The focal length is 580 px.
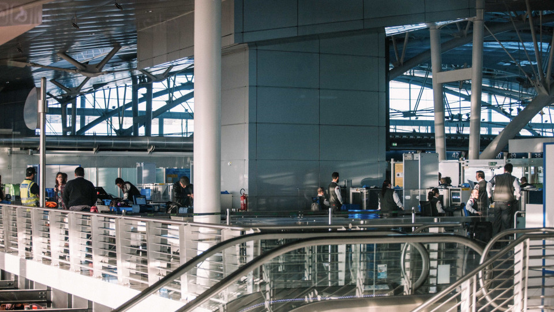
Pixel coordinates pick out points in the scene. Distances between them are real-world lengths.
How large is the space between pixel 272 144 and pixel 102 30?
7346 millimetres

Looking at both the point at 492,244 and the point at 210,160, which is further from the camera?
the point at 210,160

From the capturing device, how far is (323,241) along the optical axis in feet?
16.6

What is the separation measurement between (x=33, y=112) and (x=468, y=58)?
44.4m

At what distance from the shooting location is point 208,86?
10.3 metres

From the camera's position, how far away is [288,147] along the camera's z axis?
16.6m

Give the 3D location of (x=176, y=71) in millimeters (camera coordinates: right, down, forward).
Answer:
(-6767, -5714, 39312)

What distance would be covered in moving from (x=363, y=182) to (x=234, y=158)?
12.9 ft

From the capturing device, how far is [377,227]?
9.11m

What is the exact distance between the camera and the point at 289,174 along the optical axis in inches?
654

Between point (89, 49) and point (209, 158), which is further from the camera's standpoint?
point (89, 49)

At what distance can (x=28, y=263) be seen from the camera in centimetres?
1133

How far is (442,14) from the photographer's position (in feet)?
53.4

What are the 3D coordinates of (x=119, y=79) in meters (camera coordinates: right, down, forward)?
(-9.83, -4.76, 36.22)

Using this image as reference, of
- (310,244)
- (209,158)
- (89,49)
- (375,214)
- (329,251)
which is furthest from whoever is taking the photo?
(89,49)

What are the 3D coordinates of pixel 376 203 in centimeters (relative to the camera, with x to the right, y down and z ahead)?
(294, 139, 1720)

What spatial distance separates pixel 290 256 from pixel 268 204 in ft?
27.3

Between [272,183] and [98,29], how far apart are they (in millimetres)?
7884

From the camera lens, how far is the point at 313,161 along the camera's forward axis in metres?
16.9

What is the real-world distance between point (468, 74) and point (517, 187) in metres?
13.1

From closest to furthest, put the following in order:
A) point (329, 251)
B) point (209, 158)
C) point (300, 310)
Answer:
point (300, 310) → point (329, 251) → point (209, 158)

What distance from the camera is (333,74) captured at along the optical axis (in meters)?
17.0

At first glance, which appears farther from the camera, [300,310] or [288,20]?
[288,20]
